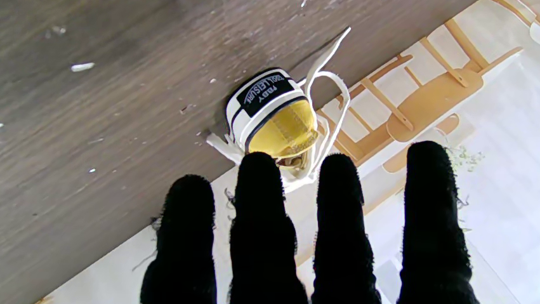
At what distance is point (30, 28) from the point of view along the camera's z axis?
0.12m

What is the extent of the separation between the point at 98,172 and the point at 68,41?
0.14 meters

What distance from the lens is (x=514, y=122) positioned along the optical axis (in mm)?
493

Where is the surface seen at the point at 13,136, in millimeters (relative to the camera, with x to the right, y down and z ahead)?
(-110, -7, 164)

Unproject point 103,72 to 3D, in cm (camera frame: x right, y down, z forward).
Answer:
(-7.2, -3.5, 16.0)

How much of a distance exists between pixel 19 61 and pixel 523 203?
0.59 metres

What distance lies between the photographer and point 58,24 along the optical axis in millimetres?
122

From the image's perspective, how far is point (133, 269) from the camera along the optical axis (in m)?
0.55

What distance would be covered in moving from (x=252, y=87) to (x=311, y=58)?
0.08 m

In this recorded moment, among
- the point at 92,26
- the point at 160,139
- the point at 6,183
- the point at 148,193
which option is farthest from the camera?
the point at 148,193

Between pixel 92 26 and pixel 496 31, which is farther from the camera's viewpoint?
pixel 496 31

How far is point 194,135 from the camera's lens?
0.32 meters

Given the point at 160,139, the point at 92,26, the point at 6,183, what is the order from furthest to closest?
1. the point at 160,139
2. the point at 6,183
3. the point at 92,26

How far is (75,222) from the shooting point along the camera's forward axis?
331 millimetres

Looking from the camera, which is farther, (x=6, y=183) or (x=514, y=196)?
(x=514, y=196)

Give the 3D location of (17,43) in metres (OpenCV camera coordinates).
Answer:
(-0.081, -0.035, 0.120)

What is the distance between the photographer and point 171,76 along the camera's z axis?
7.85 inches

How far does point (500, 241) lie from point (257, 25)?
48.1cm

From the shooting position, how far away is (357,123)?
52.6 centimetres

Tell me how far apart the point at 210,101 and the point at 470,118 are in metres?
0.43

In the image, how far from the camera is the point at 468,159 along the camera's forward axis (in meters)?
0.50

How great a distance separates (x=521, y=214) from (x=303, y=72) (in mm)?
404
